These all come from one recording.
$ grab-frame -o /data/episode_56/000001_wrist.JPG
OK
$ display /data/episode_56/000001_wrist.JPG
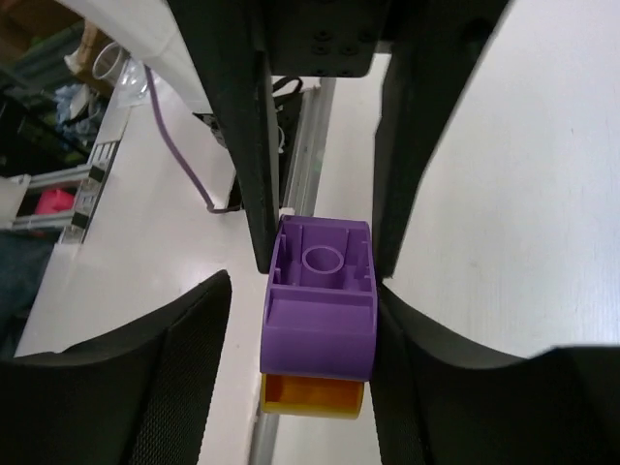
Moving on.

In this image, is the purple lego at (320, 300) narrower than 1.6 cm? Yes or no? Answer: no
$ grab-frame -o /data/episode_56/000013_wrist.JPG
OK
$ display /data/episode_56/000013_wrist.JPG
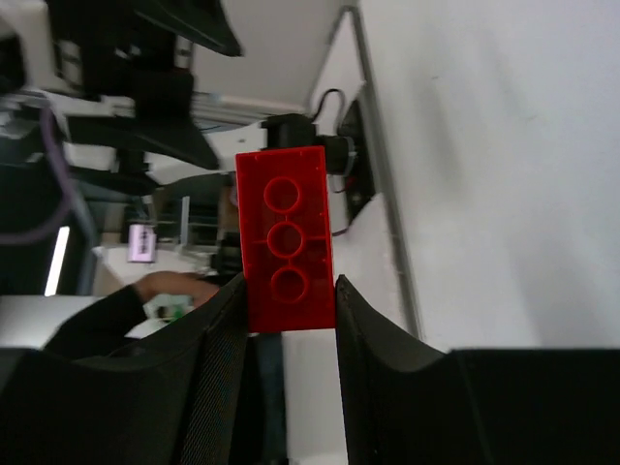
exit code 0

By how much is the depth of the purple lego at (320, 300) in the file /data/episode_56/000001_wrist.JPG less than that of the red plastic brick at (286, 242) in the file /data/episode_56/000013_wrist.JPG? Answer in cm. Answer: 2.0
